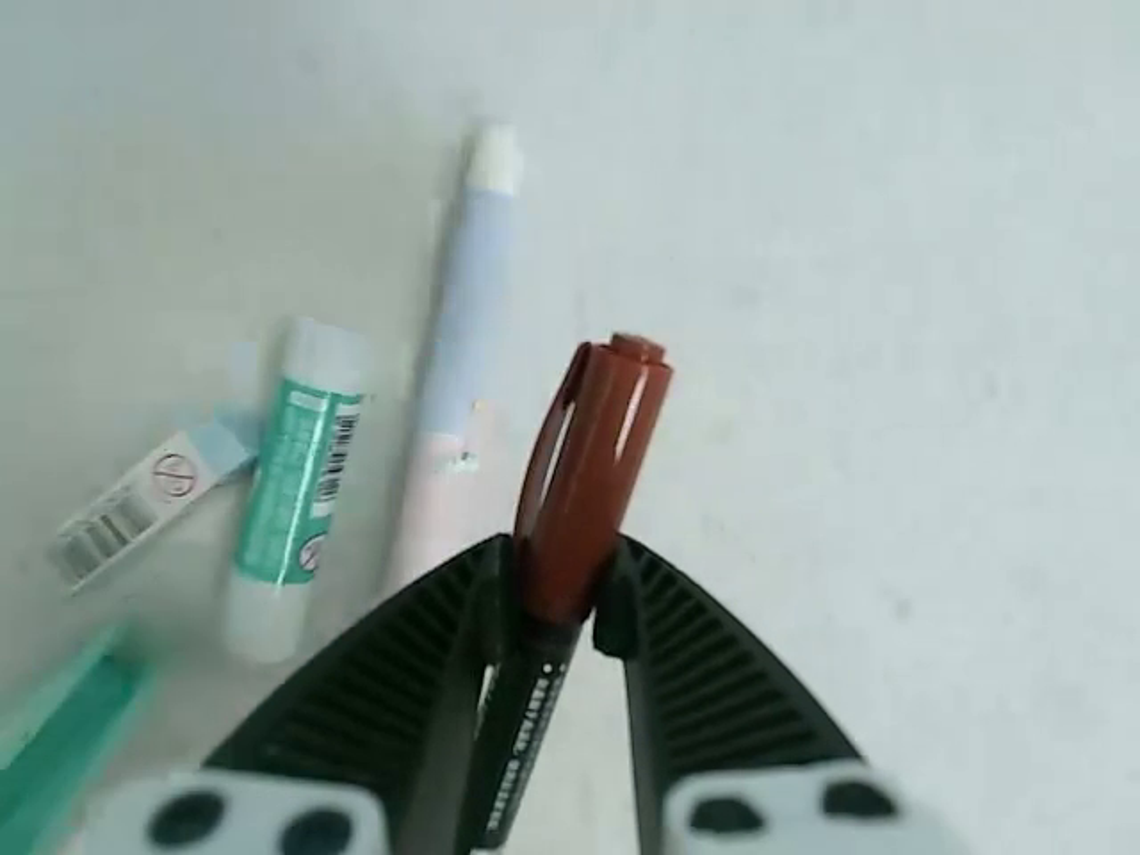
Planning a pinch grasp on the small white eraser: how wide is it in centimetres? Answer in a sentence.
From the image, the width of the small white eraser is estimated at 1.6 cm.
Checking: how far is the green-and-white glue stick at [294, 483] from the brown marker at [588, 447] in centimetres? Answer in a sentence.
The actual distance between the green-and-white glue stick and the brown marker is close to 9.7 cm.
